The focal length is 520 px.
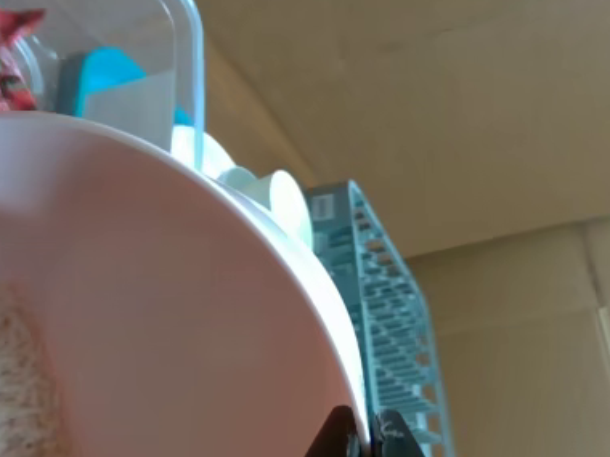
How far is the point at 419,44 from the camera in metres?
0.63

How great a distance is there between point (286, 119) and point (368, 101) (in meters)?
0.12

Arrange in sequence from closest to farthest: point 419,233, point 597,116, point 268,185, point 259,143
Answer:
1. point 268,185
2. point 259,143
3. point 597,116
4. point 419,233

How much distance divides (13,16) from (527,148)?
2.435 feet

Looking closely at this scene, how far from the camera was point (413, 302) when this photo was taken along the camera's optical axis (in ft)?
3.19

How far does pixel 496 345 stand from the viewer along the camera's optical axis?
3.850ft

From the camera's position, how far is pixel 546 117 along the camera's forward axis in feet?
2.51

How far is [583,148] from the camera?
33.10 inches

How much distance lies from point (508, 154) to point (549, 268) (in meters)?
0.49

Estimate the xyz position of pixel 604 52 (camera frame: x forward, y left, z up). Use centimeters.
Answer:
(64.9, -39.3, 23.3)

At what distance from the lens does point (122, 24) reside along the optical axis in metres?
0.34

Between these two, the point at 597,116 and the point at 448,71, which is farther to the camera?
the point at 597,116

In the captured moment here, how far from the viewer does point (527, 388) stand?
1.11 metres

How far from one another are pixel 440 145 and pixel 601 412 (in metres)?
0.72

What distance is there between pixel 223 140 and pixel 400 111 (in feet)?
0.95

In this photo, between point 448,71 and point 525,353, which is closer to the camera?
point 448,71

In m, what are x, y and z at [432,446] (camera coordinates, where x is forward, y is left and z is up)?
(0.932, -0.237, -0.406)

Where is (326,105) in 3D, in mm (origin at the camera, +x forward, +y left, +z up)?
(725, -32, 169)

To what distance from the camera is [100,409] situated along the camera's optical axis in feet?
0.45

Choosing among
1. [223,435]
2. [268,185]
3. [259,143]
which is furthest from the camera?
[259,143]

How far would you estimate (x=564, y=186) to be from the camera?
3.121 feet

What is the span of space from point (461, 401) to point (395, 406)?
41.3cm
